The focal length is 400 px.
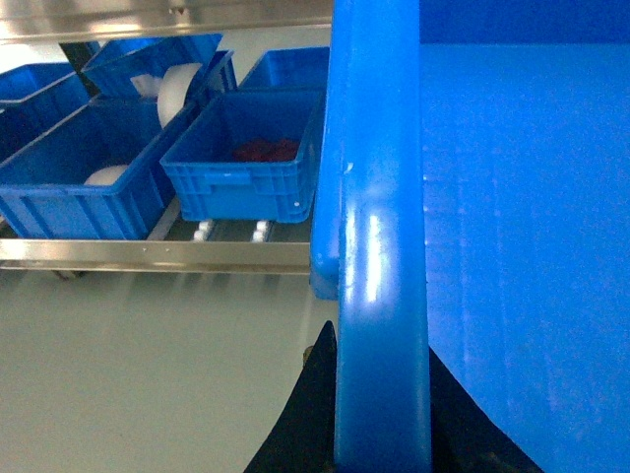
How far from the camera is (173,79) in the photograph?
1.153 metres

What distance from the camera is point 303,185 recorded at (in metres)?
0.935

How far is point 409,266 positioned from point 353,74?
43 millimetres

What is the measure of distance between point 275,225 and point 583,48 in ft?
2.674

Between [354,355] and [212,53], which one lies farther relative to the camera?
[212,53]

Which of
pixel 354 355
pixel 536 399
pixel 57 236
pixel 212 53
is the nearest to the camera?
pixel 354 355

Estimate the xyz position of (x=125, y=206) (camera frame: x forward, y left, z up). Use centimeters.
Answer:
(89.7, 45.1, 8.8)

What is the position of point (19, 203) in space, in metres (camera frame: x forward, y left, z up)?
(0.901, 0.697, 0.096)

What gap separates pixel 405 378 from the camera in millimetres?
64

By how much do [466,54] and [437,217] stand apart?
0.129 m

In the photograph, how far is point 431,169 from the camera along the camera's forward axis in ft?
0.853

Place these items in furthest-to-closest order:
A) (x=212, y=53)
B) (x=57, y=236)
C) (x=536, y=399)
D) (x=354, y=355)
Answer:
(x=212, y=53), (x=57, y=236), (x=536, y=399), (x=354, y=355)

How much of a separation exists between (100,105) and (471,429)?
4.678ft

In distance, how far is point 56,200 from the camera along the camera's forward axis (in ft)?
2.905

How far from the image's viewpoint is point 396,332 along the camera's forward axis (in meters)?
0.067

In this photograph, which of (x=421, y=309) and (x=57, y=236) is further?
(x=57, y=236)

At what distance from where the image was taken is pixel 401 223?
73 millimetres

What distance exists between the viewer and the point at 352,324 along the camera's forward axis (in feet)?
0.222

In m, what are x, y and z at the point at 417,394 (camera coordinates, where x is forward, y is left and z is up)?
(0.066, -0.015, -0.025)

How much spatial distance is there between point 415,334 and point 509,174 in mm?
217

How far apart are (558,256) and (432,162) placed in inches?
3.74

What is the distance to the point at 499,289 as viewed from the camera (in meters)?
0.226

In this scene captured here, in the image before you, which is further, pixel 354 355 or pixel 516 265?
pixel 516 265
